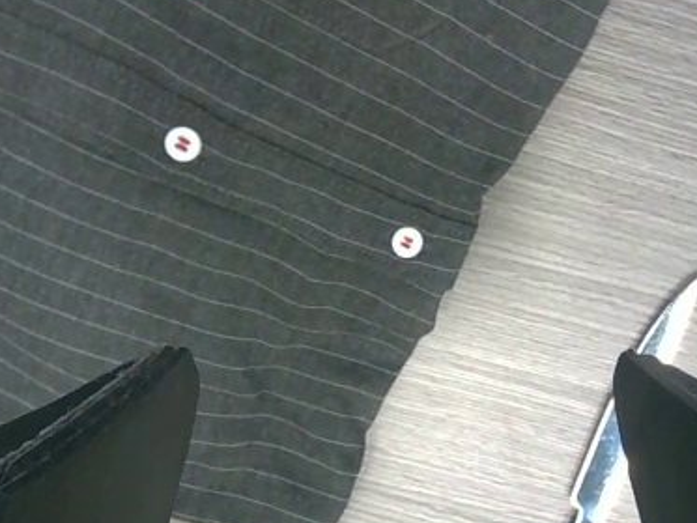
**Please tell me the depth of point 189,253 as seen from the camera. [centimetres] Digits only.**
26.6

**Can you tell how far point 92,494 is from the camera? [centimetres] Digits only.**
10.6

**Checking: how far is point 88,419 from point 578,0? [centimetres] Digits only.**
20.8

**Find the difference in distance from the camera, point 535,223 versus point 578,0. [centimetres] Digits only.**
5.6

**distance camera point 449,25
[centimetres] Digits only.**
24.3

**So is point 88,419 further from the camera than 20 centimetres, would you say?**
No.

